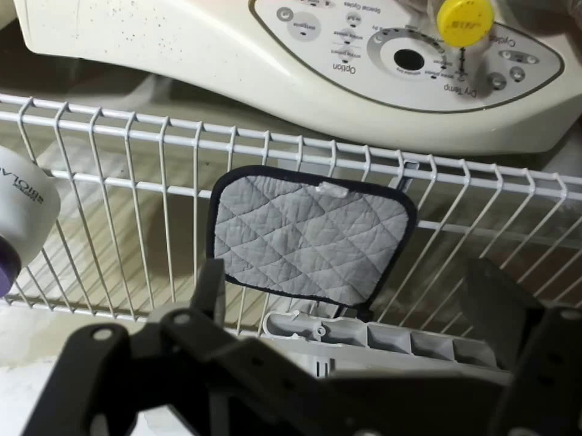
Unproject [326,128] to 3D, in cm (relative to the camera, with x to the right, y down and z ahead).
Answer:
(3.7, -9.7, 48.3)

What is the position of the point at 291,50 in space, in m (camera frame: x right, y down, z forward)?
(0.000, -0.175, 0.467)

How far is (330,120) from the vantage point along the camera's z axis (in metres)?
0.478

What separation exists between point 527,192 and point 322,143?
153 mm

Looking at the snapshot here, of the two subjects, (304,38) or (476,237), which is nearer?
(476,237)

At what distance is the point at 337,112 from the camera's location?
47.4cm

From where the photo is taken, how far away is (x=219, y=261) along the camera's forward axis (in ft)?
0.488

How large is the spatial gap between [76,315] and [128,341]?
0.489 meters

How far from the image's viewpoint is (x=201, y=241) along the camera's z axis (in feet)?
1.599

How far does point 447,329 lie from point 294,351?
171 mm

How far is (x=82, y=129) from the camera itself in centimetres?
30.8

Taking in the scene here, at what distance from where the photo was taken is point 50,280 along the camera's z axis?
47.4 centimetres

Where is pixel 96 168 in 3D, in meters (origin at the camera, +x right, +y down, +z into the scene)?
(-0.154, -0.039, 0.341)

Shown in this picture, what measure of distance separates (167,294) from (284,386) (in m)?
0.426

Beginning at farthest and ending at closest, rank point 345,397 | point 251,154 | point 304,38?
point 304,38
point 251,154
point 345,397

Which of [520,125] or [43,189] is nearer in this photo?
[43,189]

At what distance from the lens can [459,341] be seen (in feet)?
1.662

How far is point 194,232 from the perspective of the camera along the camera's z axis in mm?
400

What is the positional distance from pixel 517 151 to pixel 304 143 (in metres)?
0.294

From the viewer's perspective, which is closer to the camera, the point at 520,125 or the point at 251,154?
the point at 251,154

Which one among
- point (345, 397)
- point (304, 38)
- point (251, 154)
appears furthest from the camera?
point (304, 38)

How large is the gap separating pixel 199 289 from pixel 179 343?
0.090 ft

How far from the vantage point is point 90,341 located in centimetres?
10.1
